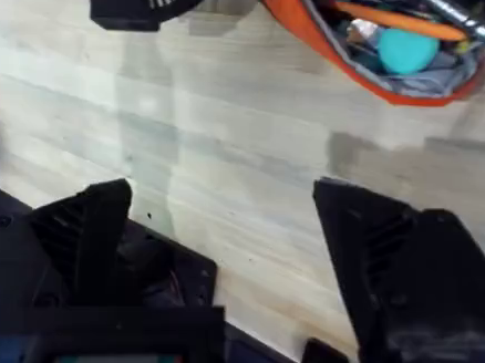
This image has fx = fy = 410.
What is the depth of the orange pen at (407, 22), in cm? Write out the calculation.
Actual size ≈ 10.0 cm
Edge pixels: (333, 5), (465, 37)
Size in pixels = √((465 − 333)² + (37 − 5)²) = 136 px
Depth = focal length × actual size ÷ size in pixels = 410 × 10.0 ÷ 136 = 30.1 cm
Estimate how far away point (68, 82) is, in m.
0.614
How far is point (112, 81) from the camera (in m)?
0.557
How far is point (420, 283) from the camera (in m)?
0.111
